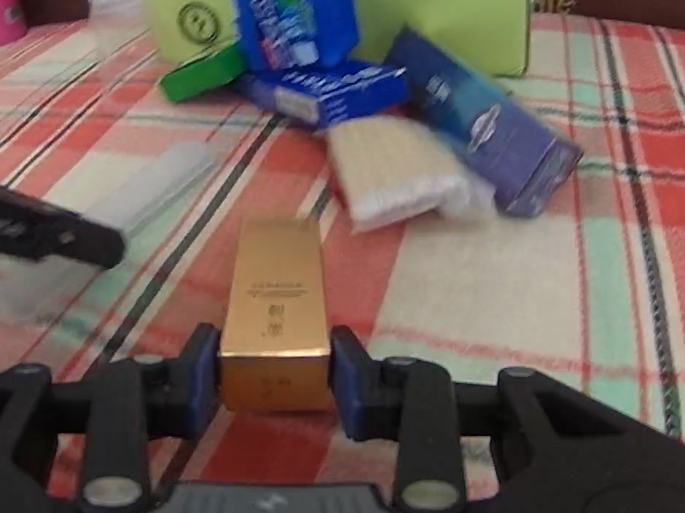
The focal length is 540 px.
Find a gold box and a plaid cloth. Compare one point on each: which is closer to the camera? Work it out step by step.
Gold box: at (275, 343), depth ≈ 12.5 cm
Plaid cloth: at (683, 280), depth ≈ 17.4 cm
Compare the depths: 12.5 < 17.4
Closer to the camera: gold box
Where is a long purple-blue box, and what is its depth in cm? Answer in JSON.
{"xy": [506, 142], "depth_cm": 22.1}
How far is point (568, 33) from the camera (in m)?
0.36
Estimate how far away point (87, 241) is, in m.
0.19
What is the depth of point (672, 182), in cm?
21.9
